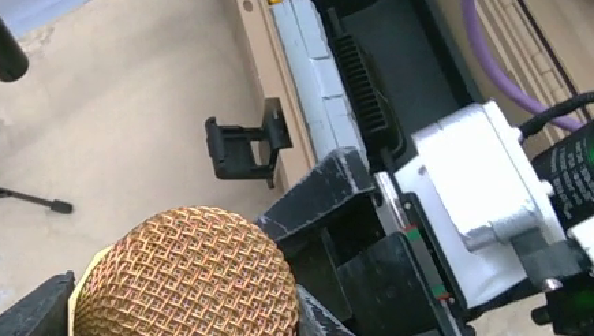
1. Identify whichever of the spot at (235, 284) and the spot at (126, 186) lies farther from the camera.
The spot at (126, 186).
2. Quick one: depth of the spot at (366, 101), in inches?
24.1 in.
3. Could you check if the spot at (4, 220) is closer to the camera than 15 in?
No.
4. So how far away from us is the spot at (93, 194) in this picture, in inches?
23.9 in.
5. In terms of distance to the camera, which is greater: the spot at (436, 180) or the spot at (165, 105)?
The spot at (165, 105).
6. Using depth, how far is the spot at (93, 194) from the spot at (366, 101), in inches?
11.9 in.
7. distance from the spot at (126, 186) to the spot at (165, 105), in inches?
4.5 in.
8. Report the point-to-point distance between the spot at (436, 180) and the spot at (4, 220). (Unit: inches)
20.5 in.
